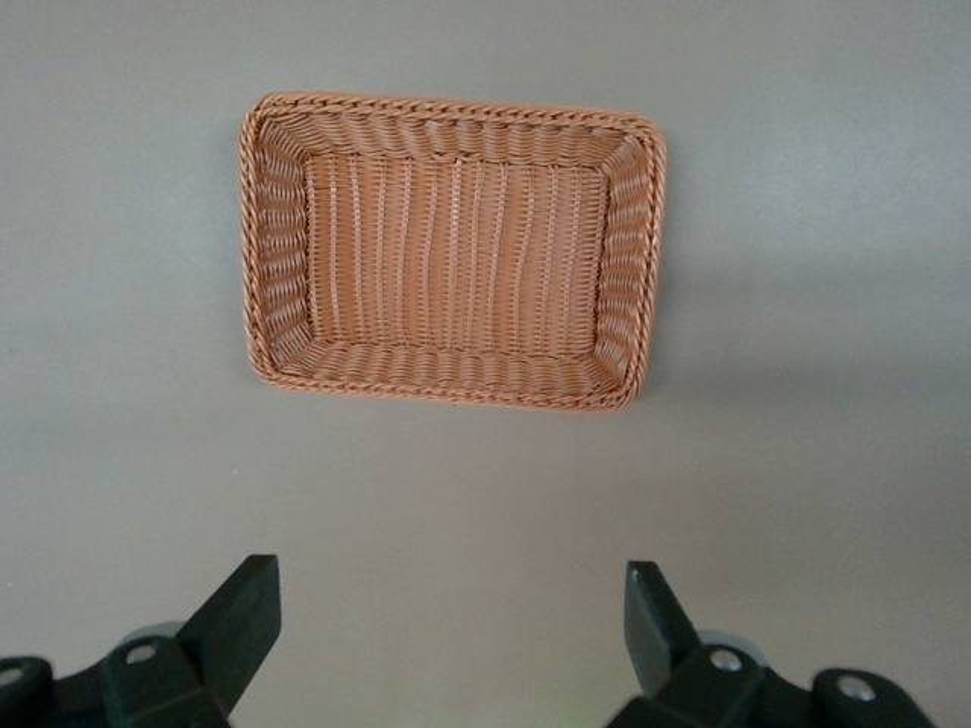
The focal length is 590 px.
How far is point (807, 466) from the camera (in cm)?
58.1
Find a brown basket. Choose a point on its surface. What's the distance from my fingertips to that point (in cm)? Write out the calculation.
Where the fingertips would meet: at (453, 592), depth ≈ 16.4 cm
Brown basket: at (452, 251), depth ≈ 54.5 cm
Forward = object depth − fingertip depth = 54.5 − 16.4 = 38.1 cm
Right of the fingertips ≈ -2.4 cm
Down from the fingertips ≈ -17.3 cm
Total distance = √(forward² + right² + down²) = √(38.1² + (-2.4)² + (-17.3)²) = 41.9 cm
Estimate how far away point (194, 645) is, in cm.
11.4
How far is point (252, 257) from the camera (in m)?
0.495
